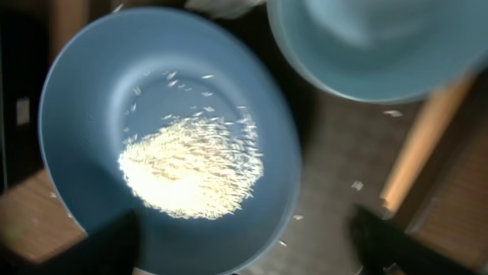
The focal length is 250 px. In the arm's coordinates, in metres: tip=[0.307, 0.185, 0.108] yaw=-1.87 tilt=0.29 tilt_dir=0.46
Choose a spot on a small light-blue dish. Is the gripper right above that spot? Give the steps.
Small light-blue dish: at (145, 44)
Where the gripper would land: (269, 152)
Gap right in the image ≈ -0.091 m
Gap up in the image ≈ 0.080 m
Image right, in the arm's axes = (cos(yaw), sin(yaw)) = (cos(-1.87), sin(-1.87)) = (-0.295, -0.956)
Image up, in the arm's axes = (-sin(yaw), cos(yaw)) = (0.956, -0.295)
Move = gap right × image right + gap up × image up = -0.091 × (-0.295, -0.956) + 0.080 × (0.956, -0.295) = (0.103, 0.063) m
New position = tip + move = (0.307, 0.185) + (0.103, 0.063) = (0.410, 0.248) m
Length of the move = √(0.103² + 0.063²) = 0.121 m
Lined up (within 0.02 m)? 0.121 ≥ 0.02, so no
